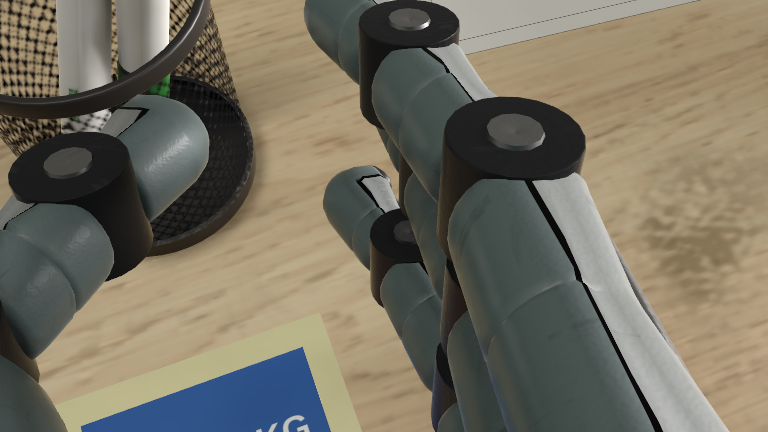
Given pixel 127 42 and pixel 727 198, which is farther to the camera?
pixel 727 198

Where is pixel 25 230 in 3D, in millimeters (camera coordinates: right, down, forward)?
(-45, 2, 90)

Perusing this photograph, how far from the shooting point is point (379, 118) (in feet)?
0.303

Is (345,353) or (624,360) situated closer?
(624,360)

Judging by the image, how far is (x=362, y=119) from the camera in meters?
0.306

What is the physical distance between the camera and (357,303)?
0.873 feet

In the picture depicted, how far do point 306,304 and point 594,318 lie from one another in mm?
218

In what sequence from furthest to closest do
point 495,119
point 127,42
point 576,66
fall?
1. point 576,66
2. point 127,42
3. point 495,119

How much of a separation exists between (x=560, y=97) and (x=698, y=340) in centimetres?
11.7

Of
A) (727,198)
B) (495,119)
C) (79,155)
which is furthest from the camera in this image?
(727,198)

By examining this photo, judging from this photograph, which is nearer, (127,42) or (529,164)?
(529,164)

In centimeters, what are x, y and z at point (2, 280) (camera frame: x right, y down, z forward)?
(-4.6, 0.8, 8.5)

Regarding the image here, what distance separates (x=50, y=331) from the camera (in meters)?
0.090

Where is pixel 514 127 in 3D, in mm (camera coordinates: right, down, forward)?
(14, -9, 74)

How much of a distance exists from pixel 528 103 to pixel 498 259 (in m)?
0.023

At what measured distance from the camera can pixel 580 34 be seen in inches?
12.94

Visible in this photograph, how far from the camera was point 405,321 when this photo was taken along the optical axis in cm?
11.1

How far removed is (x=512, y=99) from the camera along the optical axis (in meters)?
0.078

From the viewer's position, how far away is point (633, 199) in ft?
0.944

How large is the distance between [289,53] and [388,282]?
22.8cm

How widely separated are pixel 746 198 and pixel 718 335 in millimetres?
63

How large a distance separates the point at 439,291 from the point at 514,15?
26.6 centimetres

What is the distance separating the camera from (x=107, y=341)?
10.18 inches
